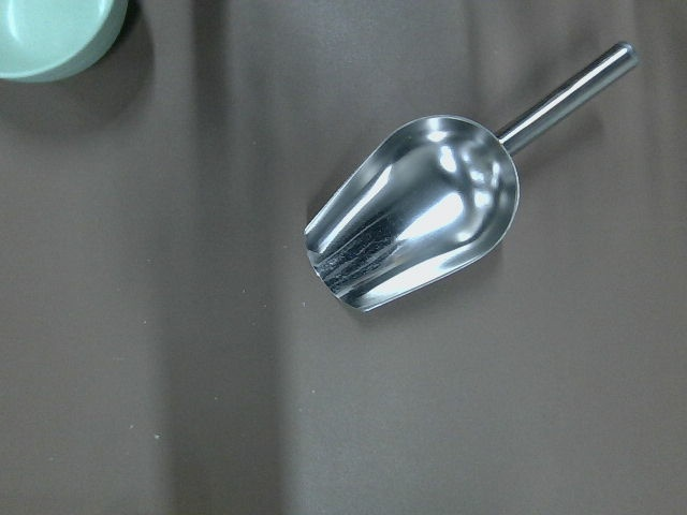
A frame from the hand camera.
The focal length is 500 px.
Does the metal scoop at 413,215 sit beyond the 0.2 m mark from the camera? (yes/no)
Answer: yes
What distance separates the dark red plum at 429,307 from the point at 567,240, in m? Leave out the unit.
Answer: not in the image
